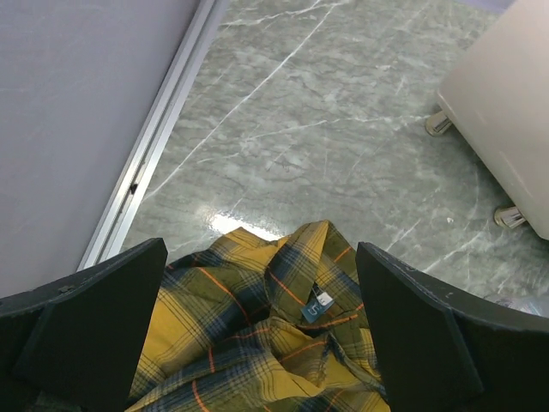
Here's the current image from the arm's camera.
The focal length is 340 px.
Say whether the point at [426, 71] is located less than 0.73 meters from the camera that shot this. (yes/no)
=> Yes
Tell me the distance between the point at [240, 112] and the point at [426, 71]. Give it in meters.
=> 0.23 meters
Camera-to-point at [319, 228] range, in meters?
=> 0.34 meters
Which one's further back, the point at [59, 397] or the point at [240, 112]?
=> The point at [240, 112]
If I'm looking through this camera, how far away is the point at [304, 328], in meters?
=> 0.28 meters
